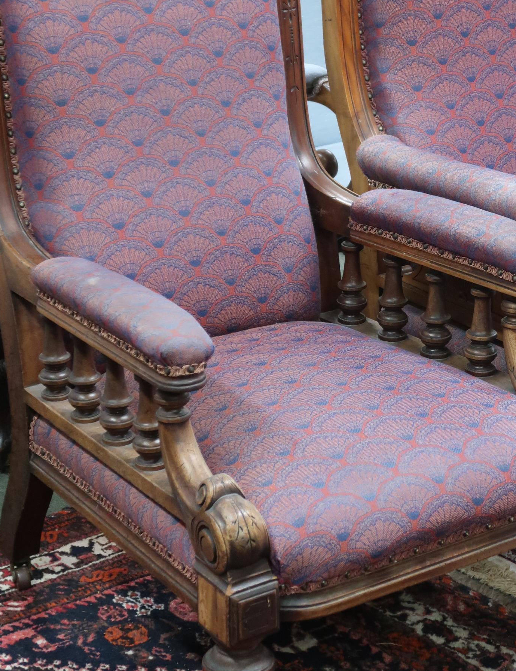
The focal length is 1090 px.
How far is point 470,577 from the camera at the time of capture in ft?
6.66

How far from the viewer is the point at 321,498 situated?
4.59ft

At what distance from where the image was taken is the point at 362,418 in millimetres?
1567

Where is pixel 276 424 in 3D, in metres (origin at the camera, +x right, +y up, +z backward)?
(0.03, -0.13, -1.56)

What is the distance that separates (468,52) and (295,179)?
511 mm

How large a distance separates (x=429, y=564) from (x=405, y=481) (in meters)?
0.13

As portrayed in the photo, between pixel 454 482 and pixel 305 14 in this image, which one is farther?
pixel 305 14

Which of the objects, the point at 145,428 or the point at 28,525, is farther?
the point at 28,525

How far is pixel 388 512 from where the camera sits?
4.66 feet

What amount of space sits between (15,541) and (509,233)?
1037 millimetres

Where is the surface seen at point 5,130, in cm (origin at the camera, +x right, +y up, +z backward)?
(-42, 34, -182)

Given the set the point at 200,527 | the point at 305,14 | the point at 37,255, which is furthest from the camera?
the point at 305,14

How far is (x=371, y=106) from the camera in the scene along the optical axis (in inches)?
86.6

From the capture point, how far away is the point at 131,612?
1974 millimetres

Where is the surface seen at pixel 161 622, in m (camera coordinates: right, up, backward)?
(-0.17, -0.51, -1.94)

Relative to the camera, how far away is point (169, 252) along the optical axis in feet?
6.21

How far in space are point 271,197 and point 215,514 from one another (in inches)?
31.6

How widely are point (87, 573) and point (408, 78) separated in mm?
1162

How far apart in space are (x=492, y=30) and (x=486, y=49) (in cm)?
4

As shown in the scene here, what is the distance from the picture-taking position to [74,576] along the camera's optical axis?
210 cm

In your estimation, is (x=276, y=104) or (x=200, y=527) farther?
(x=276, y=104)

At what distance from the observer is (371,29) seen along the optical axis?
2.18 metres

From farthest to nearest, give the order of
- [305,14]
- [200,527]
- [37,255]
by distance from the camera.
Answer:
[305,14] > [37,255] > [200,527]
